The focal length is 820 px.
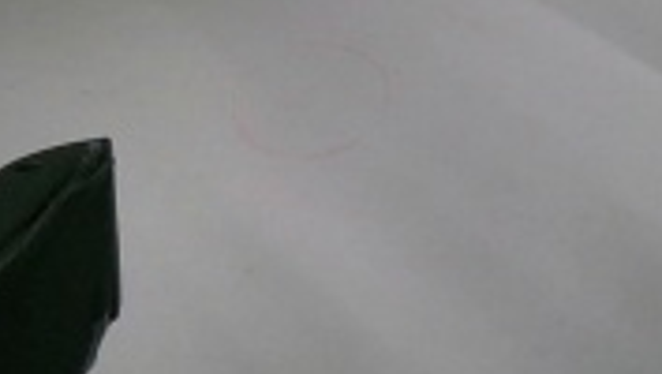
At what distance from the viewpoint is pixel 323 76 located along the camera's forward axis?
20.8 cm

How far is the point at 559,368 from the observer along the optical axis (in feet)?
0.500

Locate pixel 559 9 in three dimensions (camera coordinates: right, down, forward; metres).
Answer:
(0.061, -0.048, 0.213)

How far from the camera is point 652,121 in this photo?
0.186 m

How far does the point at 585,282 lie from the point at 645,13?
8.6 centimetres

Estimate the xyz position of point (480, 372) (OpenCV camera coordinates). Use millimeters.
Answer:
(28, 34, 154)

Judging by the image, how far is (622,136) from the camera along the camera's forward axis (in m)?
0.185

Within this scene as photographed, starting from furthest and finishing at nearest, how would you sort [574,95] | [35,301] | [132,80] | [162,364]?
1. [132,80]
2. [574,95]
3. [162,364]
4. [35,301]

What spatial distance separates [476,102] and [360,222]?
0.144ft

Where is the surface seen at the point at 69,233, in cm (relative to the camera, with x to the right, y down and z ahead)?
(-2.5, 0.4, 8.0)

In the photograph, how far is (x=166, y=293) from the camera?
0.566 feet

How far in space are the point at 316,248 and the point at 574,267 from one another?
0.053m

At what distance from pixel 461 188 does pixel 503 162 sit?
0.012 meters

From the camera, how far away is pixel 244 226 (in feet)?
0.594

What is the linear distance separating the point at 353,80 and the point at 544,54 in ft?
0.161

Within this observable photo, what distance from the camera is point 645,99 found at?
191 millimetres

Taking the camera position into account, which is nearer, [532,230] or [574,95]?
[532,230]

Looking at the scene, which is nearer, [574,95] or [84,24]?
[574,95]

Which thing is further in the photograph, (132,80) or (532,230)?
(132,80)

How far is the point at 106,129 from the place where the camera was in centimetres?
20.5

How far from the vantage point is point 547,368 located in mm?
153

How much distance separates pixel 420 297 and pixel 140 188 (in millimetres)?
71

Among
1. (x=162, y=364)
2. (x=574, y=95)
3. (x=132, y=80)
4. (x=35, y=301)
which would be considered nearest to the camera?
(x=35, y=301)
